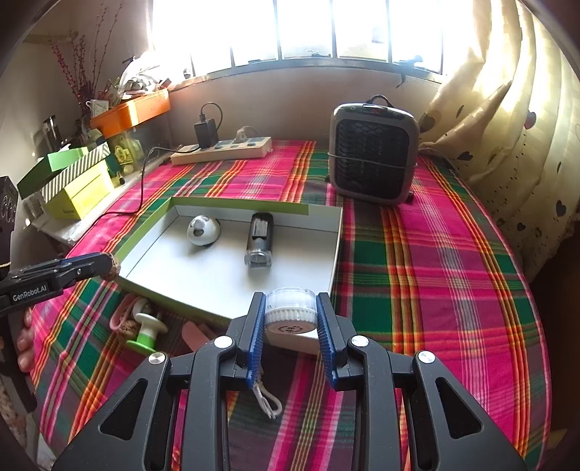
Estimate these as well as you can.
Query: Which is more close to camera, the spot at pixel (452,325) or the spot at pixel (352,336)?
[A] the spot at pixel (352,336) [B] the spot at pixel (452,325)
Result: A
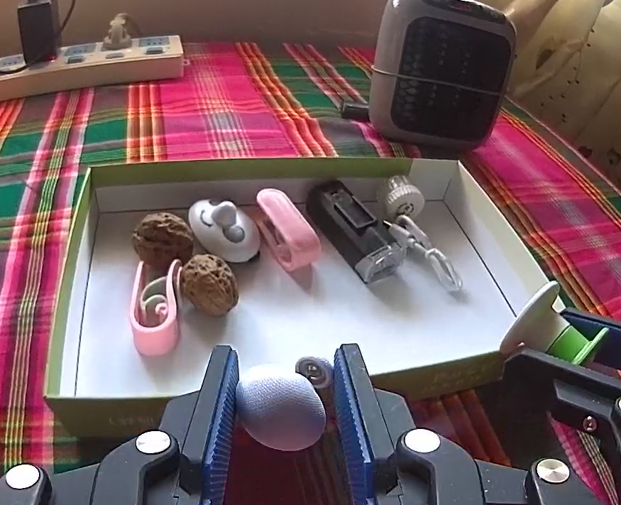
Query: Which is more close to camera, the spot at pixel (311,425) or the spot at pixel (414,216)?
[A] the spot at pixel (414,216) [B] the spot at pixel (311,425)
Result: B
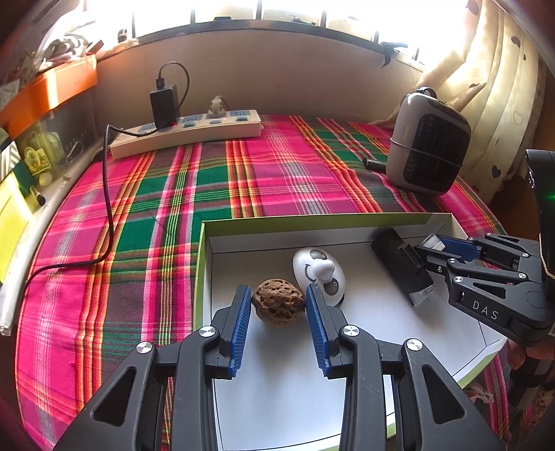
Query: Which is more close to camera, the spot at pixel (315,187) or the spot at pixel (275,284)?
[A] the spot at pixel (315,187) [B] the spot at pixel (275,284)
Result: B
